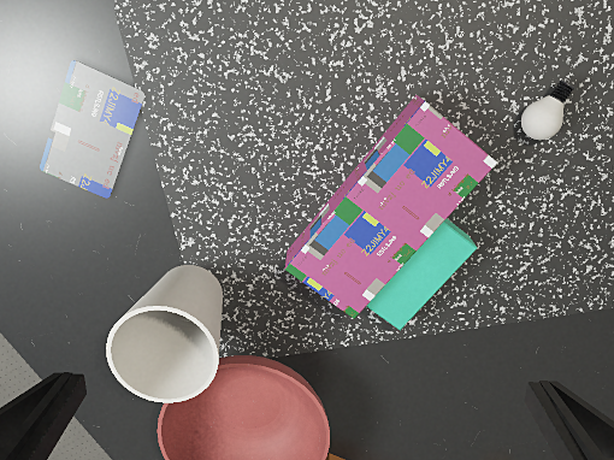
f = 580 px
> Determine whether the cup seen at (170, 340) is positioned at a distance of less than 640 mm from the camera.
yes
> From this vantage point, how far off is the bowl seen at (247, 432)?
about 50.6 cm
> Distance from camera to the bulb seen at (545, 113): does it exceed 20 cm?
yes
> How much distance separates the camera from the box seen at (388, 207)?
about 39.9 cm
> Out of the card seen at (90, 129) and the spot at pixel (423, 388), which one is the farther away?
the spot at pixel (423, 388)
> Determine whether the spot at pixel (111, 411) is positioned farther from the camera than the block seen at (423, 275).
yes
